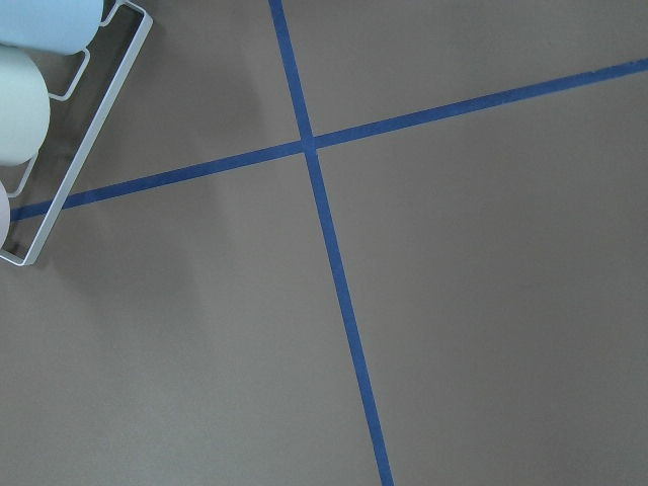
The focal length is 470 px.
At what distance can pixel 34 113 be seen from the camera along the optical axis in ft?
0.94

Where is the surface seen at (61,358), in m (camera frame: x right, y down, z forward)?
(-0.221, 0.095, 0.394)

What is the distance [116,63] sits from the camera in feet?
1.24

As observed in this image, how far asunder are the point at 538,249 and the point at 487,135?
10.2cm

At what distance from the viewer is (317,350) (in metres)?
0.39

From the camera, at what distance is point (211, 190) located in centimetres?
38.5

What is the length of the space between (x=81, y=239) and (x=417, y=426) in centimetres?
31.9

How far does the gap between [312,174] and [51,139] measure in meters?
0.21

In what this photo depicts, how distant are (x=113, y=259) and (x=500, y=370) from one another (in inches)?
13.07

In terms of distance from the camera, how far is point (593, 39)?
374 mm

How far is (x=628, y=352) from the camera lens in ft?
1.26

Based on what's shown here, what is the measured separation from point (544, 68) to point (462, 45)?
6.8cm

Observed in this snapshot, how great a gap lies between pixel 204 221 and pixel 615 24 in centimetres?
36.6

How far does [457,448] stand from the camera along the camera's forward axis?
392 mm

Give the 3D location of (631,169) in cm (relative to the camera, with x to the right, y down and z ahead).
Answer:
(24.7, -6.1, 37.8)

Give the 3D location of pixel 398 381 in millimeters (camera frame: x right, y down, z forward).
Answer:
(61, 112, 390)

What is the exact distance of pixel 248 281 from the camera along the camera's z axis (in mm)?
389

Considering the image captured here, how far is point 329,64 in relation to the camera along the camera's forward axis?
1.242ft
